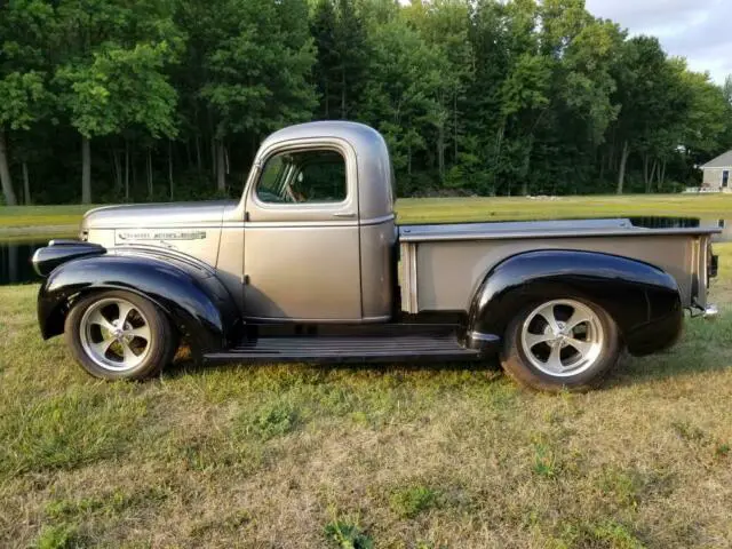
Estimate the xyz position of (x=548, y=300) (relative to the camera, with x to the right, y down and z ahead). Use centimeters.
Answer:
(127, 18, 389)

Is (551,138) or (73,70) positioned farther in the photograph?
(551,138)

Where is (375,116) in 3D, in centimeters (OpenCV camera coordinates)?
(80, -1308, 4612)

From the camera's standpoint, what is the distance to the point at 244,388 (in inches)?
161

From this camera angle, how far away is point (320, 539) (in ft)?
7.98

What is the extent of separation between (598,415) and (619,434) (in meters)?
0.25

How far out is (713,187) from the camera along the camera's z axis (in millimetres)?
68375

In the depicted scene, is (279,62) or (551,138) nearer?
(279,62)

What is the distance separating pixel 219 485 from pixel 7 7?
31.2 metres

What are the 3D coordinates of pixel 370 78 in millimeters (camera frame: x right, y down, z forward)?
(326, -15990, 45531)

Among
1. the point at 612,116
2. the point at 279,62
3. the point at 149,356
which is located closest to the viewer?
the point at 149,356

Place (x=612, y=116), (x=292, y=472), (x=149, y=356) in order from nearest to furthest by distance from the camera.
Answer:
1. (x=292, y=472)
2. (x=149, y=356)
3. (x=612, y=116)

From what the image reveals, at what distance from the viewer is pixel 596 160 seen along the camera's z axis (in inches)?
2618

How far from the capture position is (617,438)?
3.32 metres

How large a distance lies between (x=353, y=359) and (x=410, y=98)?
150ft

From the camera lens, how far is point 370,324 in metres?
4.32

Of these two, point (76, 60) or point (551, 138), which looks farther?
point (551, 138)

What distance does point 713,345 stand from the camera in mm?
5047

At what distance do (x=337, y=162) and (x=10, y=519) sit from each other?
3.02 m

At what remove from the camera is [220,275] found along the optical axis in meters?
4.36

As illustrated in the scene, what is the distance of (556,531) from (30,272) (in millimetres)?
11274

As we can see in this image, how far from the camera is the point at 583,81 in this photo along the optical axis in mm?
52750

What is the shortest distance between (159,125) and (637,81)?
5370 centimetres
